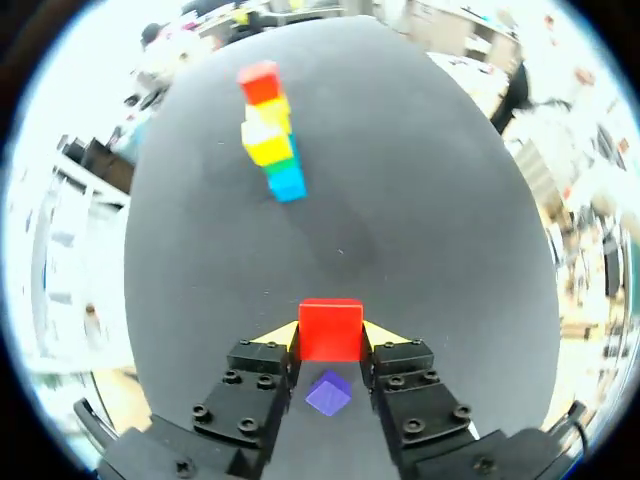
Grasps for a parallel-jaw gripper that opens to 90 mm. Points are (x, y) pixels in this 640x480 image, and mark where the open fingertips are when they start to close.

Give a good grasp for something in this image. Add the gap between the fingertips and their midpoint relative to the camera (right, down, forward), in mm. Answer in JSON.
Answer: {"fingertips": [[308, 373], [350, 402]], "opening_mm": 53, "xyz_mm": [0, 141, 171]}

